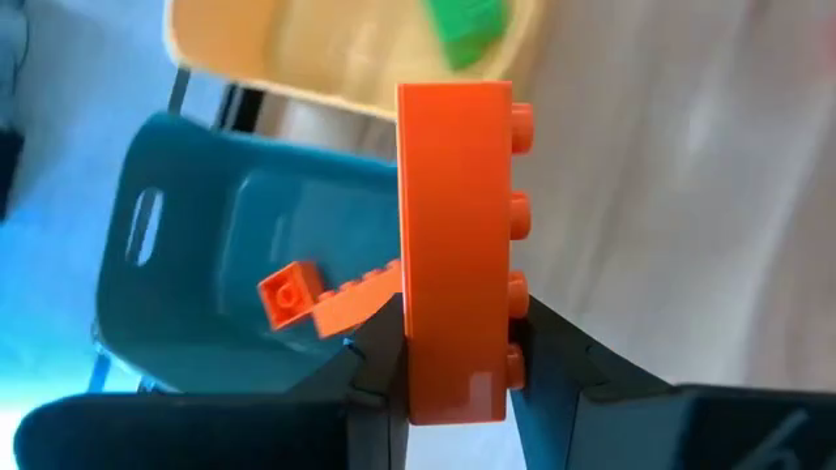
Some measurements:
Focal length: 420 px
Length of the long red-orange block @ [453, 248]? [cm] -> 6.6
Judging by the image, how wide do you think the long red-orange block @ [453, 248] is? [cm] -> 2.1
